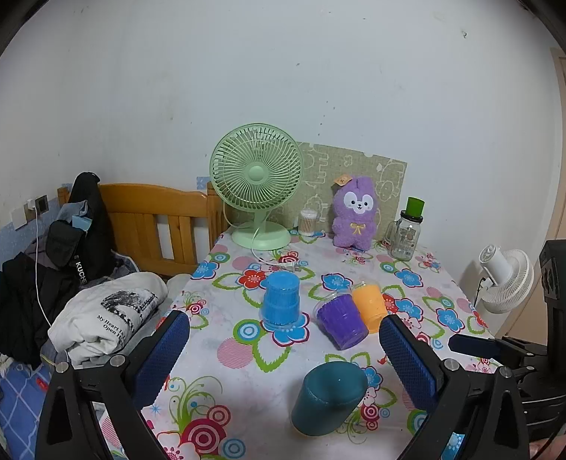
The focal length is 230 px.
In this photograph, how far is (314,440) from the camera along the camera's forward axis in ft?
0.608

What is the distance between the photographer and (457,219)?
27.99 inches

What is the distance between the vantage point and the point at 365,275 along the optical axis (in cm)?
54.4

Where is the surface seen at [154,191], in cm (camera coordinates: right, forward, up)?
(-45.7, 72.0, 14.5)

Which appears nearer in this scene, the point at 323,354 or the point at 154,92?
the point at 323,354

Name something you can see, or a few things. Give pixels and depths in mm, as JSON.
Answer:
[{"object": "green fan", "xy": [256, 172], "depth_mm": 497}, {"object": "teal cup", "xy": [326, 398], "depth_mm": 157}, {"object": "bench", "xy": [228, 363], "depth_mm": 289}]

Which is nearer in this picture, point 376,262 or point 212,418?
point 212,418

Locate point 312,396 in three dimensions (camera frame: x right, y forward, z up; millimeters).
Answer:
(26, 162, -145)

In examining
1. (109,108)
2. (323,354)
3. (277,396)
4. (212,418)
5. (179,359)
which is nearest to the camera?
(212,418)

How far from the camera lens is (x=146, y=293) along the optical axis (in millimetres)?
552

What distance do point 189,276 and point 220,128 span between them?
53.5 cm

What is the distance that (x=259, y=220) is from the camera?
65.9cm

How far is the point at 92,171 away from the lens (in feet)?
2.411

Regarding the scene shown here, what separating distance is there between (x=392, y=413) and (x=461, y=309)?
365 millimetres

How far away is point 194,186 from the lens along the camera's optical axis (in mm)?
742

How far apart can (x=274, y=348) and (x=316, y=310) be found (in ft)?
0.408

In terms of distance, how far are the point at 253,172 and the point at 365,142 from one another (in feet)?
1.286

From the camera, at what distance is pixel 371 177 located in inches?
27.47
